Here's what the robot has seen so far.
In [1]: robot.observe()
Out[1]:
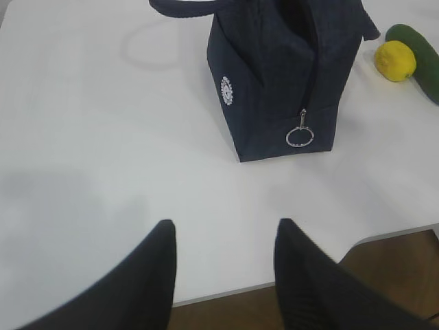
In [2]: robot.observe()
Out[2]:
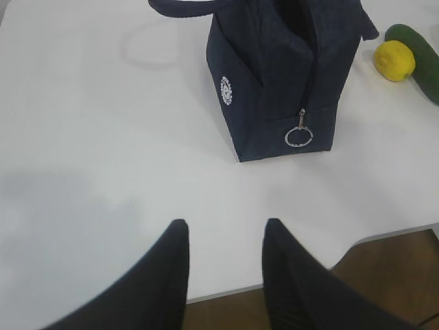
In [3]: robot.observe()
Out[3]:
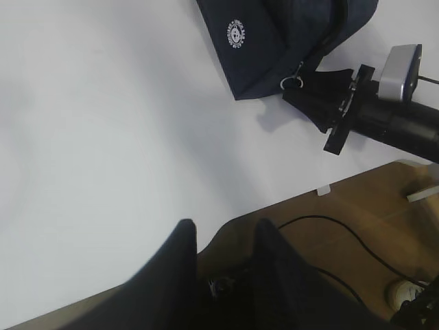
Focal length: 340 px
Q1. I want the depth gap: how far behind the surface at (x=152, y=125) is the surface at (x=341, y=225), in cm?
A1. 82.8

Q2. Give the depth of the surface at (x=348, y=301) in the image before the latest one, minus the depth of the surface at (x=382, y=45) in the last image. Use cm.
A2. -54.6

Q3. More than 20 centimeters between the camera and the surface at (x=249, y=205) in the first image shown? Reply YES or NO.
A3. YES

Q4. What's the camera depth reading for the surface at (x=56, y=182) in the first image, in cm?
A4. 41.6

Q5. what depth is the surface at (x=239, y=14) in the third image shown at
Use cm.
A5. 43.3

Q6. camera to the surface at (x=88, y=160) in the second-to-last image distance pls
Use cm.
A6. 43.5

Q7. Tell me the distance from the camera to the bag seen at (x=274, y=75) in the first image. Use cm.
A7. 31.9

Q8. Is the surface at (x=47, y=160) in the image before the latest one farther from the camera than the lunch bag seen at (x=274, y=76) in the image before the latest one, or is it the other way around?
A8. surface at (x=47, y=160) in the image before the latest one

